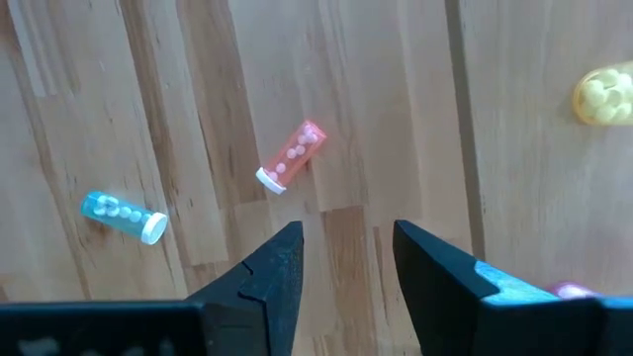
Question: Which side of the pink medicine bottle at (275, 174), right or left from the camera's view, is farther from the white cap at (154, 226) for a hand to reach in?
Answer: Right

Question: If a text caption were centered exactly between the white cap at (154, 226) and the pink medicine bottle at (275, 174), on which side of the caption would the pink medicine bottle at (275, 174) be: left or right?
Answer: Right

